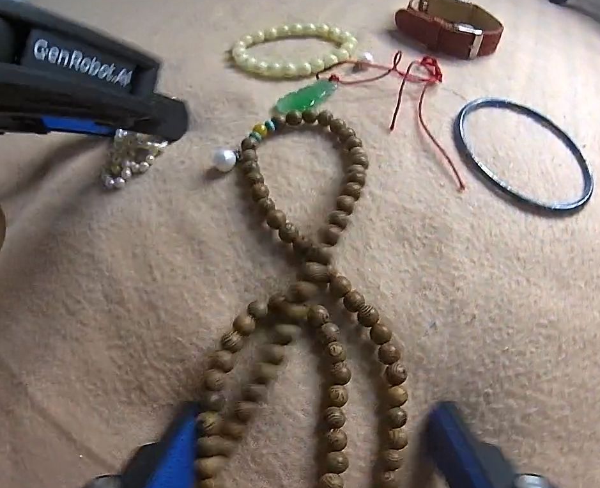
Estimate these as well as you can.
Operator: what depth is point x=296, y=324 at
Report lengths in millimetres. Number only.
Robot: 120
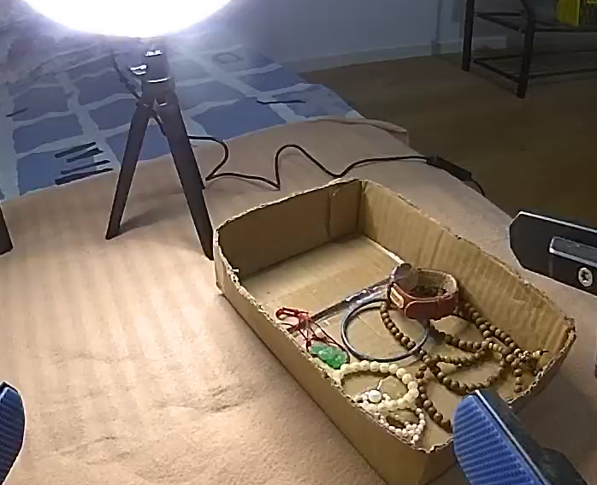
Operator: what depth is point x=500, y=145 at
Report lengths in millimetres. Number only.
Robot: 1440
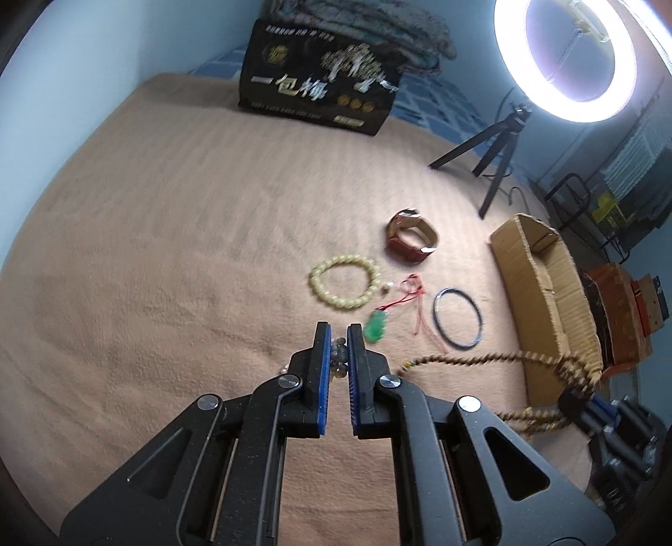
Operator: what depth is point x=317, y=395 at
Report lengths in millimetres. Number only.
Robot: 74
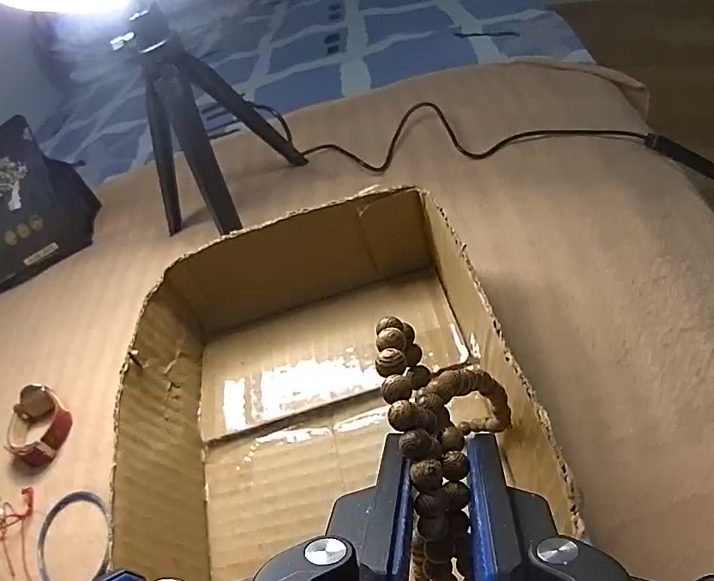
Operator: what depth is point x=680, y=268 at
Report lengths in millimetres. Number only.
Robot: 266
